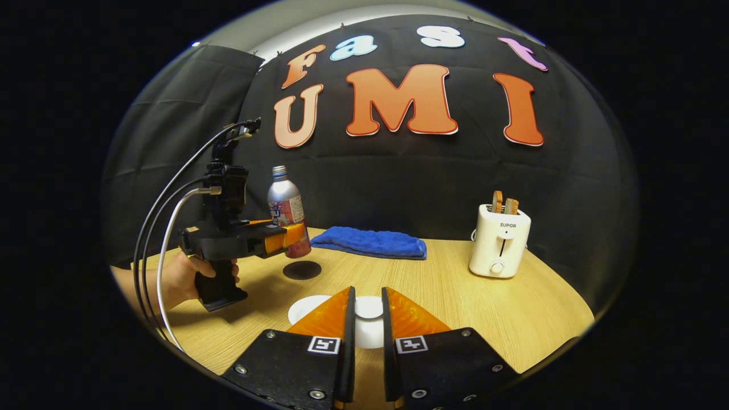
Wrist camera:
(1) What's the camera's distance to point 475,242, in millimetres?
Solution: 372 mm
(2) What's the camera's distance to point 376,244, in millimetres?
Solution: 538 mm
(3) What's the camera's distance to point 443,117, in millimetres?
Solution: 457 mm
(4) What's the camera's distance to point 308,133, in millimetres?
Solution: 653 mm
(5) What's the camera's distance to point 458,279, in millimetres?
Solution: 349 mm
